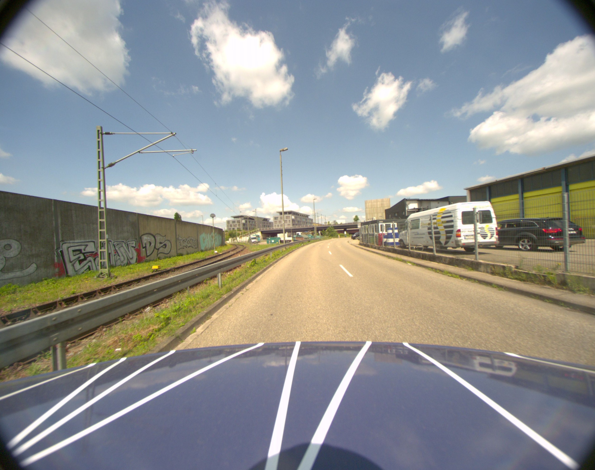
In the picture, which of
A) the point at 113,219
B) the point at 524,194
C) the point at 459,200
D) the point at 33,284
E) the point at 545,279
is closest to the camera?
the point at 545,279

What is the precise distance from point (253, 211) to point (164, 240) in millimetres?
23722

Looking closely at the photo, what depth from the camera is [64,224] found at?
10871mm

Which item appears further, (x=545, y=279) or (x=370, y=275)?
(x=370, y=275)

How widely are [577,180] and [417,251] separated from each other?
17696 mm

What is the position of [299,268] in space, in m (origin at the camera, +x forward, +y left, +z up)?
(10.72, -0.07, -1.59)

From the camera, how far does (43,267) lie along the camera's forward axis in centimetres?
984

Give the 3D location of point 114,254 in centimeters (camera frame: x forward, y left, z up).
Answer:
(1401, 1235, -115)

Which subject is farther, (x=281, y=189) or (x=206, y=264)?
(x=281, y=189)

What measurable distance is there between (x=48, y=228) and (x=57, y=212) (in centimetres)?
91

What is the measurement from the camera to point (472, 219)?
7547 mm

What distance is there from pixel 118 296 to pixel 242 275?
440 centimetres

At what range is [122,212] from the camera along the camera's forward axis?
1493 cm

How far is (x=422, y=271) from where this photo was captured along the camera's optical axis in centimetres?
882

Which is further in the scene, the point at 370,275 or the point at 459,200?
the point at 459,200

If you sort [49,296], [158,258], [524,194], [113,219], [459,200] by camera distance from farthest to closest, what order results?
[459,200] → [524,194] → [158,258] → [113,219] → [49,296]

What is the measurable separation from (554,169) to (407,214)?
29017mm

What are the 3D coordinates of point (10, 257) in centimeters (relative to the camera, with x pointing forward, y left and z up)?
(869, 1200, -84)

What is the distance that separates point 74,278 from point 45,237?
244cm

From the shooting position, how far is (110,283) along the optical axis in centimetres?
976

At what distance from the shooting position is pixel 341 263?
11923mm

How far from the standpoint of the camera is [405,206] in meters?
47.1

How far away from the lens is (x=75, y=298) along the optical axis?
297 inches
